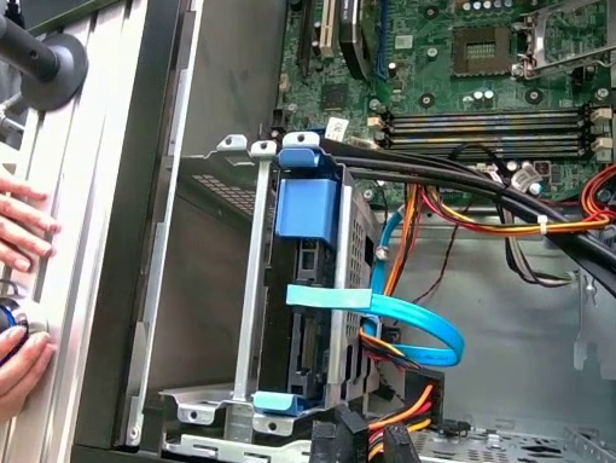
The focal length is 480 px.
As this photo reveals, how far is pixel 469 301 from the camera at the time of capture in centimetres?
33.0

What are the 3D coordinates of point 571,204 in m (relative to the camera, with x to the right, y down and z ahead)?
(0.176, -0.018, 0.309)

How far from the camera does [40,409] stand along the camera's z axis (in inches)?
16.26

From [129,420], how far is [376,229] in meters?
0.17

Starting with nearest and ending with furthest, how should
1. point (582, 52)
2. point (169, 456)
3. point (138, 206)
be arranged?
point (169, 456), point (138, 206), point (582, 52)

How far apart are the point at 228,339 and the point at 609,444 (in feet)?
0.82

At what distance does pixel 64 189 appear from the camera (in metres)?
0.46

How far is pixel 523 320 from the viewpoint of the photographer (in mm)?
316

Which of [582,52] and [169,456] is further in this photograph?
[582,52]

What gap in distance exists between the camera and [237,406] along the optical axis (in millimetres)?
200

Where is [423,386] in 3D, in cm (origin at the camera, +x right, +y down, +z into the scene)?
(4.6, 6.1, 18.5)

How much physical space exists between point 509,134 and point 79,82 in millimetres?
404

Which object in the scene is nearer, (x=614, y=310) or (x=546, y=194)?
(x=614, y=310)

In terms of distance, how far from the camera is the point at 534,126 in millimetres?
323

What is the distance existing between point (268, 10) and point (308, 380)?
30.3 centimetres

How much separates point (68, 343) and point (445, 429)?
0.33 meters

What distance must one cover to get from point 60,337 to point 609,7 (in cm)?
49.7

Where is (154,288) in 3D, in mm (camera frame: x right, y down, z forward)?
(-67, 25, 212)

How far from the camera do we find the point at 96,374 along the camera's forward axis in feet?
0.66

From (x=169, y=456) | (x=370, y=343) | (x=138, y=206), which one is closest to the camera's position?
(x=169, y=456)

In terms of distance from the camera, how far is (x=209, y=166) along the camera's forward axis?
24.6cm

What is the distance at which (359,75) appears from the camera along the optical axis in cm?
34.8
